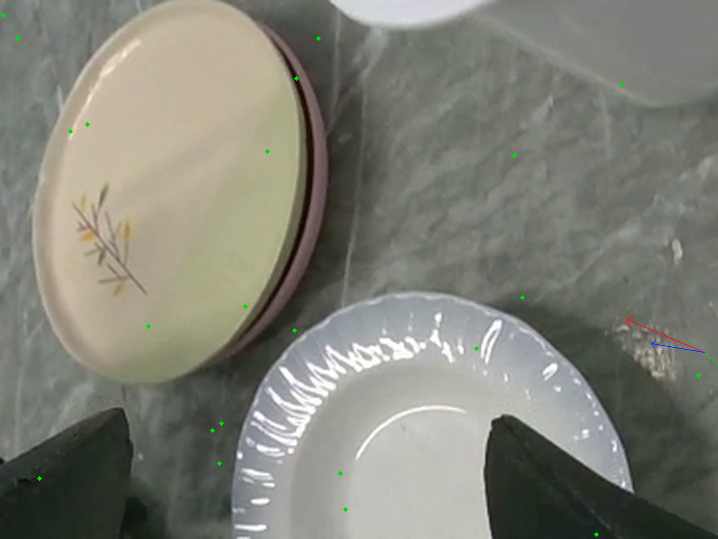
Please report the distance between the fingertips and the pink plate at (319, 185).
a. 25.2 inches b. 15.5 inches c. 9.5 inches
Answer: c
